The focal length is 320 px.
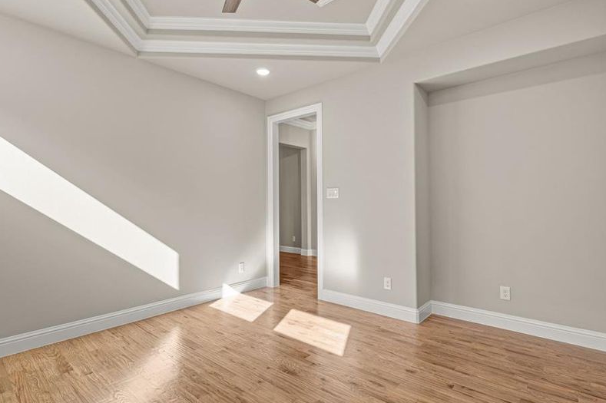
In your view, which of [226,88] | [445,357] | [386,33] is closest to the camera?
[445,357]

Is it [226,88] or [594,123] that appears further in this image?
[226,88]

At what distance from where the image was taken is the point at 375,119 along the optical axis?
11.7 ft

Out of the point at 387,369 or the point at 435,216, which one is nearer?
the point at 387,369

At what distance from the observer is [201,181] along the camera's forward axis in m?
3.85

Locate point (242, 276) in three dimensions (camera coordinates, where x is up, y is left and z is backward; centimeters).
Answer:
(-100, 81, -429)

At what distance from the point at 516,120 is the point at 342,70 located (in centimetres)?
178

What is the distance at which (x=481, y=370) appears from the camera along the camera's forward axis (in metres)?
2.30

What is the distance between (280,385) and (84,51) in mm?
3249

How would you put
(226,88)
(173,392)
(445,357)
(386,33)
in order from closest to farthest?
1. (173,392)
2. (445,357)
3. (386,33)
4. (226,88)

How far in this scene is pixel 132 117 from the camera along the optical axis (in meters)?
3.22

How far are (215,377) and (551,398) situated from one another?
2078 millimetres

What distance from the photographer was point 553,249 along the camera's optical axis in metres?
2.86

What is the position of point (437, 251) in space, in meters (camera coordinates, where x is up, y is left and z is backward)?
(-0.53, -1.42, -3.50)

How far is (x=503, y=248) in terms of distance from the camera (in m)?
3.11

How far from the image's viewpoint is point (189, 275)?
368cm

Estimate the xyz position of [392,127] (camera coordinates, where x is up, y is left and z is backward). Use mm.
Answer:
(776, -922, -3433)

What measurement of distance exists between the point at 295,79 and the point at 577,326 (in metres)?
3.60

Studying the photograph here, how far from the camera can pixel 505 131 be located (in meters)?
3.10

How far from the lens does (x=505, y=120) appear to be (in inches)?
122

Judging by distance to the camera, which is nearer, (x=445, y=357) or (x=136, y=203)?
(x=445, y=357)

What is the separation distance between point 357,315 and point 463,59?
2.66 m

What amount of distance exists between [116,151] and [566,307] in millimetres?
4243
